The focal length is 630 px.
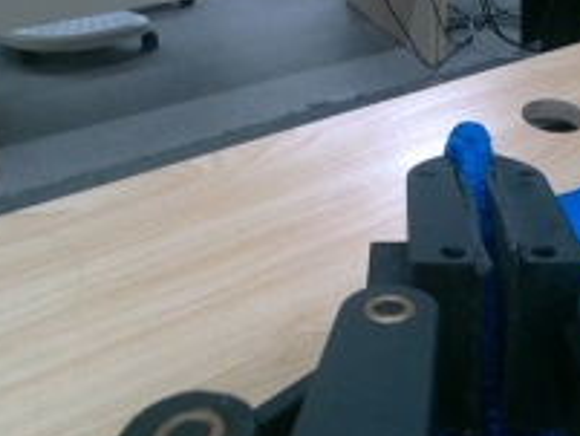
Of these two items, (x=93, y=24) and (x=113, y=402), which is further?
(x=93, y=24)

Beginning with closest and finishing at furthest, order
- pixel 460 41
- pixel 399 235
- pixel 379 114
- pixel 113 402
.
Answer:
pixel 113 402 < pixel 399 235 < pixel 379 114 < pixel 460 41

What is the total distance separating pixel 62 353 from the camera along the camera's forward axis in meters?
0.329

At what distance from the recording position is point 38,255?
386 mm

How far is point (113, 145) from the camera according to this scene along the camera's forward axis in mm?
1543

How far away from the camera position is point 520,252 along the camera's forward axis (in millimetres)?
77

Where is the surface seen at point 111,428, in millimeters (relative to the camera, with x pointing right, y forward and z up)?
(-74, 293, -90)

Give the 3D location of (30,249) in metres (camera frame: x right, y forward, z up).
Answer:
(-0.145, 0.391, -0.017)

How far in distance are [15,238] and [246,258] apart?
139 millimetres

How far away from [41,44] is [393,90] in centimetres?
97.9

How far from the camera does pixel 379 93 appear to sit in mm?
1626

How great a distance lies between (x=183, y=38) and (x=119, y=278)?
1721 mm

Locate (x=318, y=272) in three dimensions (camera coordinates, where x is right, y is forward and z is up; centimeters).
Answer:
(1.7, 34.8, -3.0)

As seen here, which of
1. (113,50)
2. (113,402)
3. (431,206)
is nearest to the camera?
(431,206)

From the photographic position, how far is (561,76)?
48.8 centimetres

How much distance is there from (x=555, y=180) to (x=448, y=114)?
10.5cm

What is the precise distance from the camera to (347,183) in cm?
40.7

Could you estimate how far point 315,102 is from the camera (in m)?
1.617

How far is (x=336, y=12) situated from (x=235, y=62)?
450 mm

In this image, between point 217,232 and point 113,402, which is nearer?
point 113,402

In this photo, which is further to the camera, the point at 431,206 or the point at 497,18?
the point at 497,18

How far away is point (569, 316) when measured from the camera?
75mm

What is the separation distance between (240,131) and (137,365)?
1.257 m
